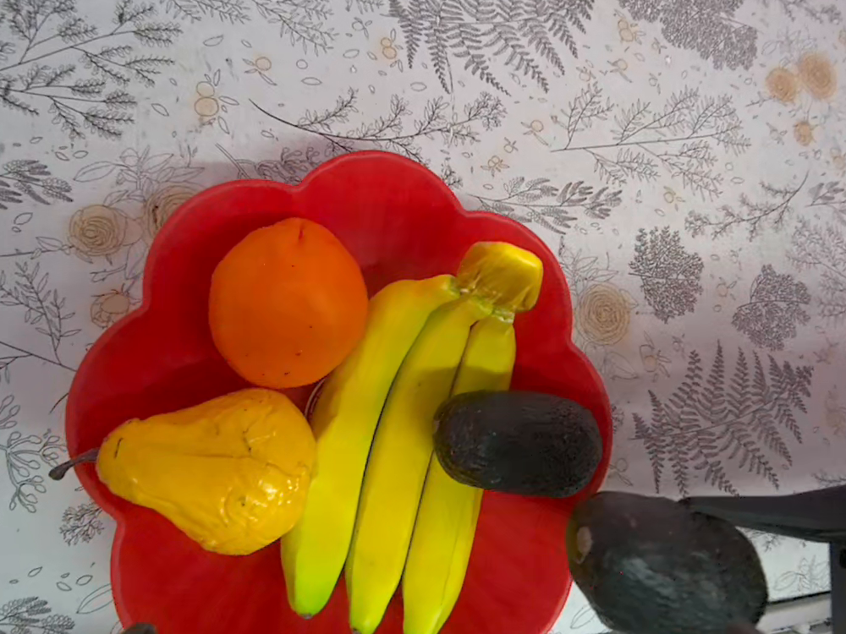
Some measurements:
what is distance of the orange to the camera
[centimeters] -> 25.2 cm
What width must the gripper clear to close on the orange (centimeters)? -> 7.2 cm
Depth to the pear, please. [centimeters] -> 23.3 cm
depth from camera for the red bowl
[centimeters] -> 24.1 cm
